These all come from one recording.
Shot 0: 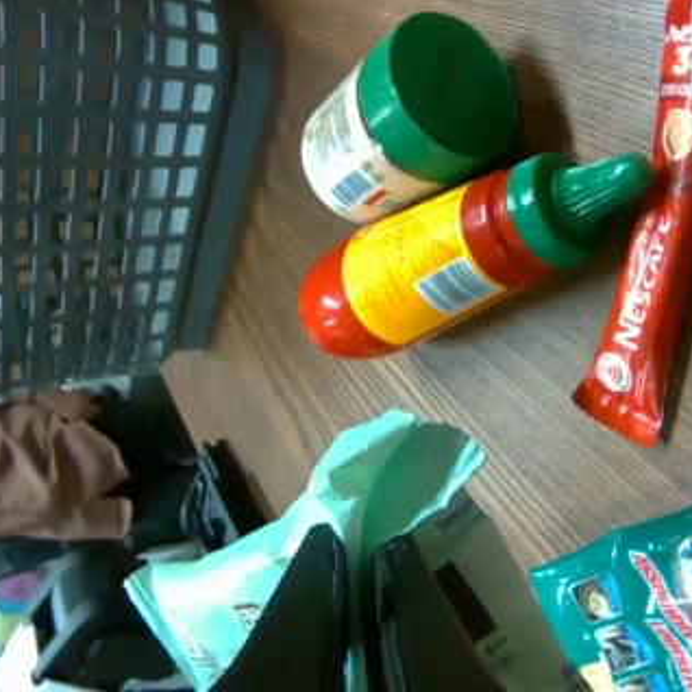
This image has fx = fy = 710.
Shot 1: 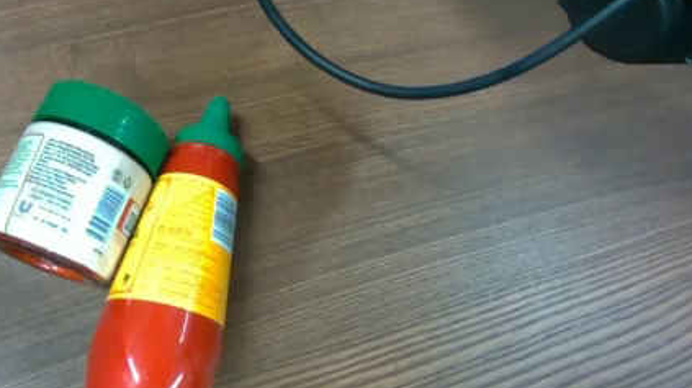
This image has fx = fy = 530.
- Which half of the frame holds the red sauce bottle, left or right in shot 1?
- Left.
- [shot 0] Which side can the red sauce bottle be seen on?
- Right.
